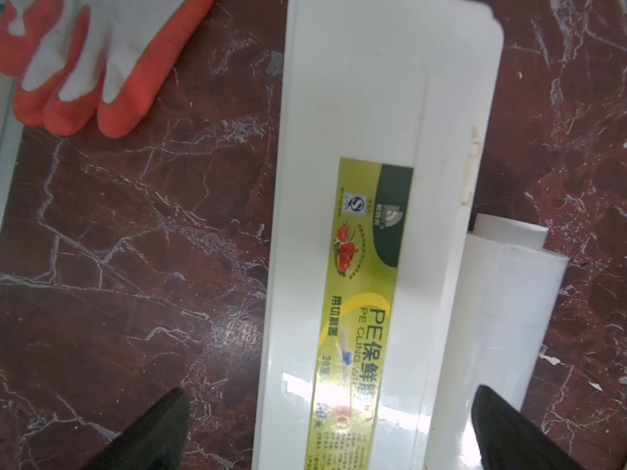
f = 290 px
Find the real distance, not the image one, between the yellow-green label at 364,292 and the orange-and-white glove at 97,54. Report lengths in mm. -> roughly 189 mm
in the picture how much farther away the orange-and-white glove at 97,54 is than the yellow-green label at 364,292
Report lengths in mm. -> roughly 47 mm
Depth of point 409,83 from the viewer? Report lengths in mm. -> roughly 106 mm
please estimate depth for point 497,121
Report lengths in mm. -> roughly 199 mm
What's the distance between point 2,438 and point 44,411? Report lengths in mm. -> roughly 36 mm
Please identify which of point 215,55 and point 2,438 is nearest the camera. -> point 215,55
